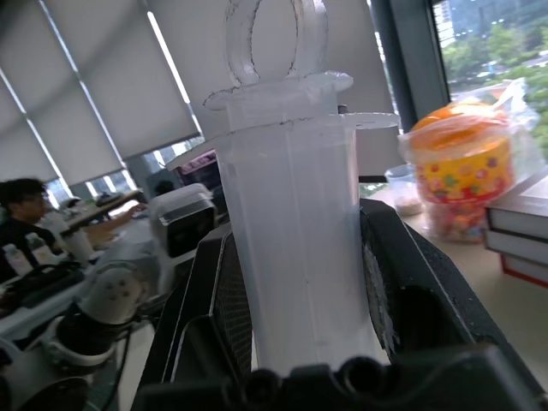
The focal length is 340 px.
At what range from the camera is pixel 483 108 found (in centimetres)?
48.7

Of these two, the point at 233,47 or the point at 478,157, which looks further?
the point at 478,157

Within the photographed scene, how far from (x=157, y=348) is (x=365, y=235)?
0.053 metres

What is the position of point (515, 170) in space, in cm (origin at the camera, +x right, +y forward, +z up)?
(36.0, 48.8, 5.0)

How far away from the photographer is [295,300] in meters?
0.085

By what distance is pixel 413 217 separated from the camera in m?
0.624

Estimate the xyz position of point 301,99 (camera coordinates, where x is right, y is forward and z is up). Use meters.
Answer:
(0.007, 0.075, 0.023)

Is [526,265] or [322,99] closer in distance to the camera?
[322,99]

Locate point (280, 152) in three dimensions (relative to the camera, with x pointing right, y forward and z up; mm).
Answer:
(2, 73, 11)

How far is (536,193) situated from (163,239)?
442 mm

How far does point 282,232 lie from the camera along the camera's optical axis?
79 mm

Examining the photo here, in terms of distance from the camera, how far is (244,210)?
0.080 meters

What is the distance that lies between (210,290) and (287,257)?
0.021 metres

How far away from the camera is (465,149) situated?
0.479 meters

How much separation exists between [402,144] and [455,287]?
0.523 meters

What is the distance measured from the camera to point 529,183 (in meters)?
0.444

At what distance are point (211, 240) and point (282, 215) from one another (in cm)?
2.1

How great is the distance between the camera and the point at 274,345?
90mm

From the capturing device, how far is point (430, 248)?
0.224 feet

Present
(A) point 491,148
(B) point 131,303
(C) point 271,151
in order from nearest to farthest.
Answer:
1. (C) point 271,151
2. (B) point 131,303
3. (A) point 491,148

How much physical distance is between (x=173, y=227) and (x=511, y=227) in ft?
1.248

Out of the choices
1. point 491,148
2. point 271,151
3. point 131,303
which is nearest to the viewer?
point 271,151
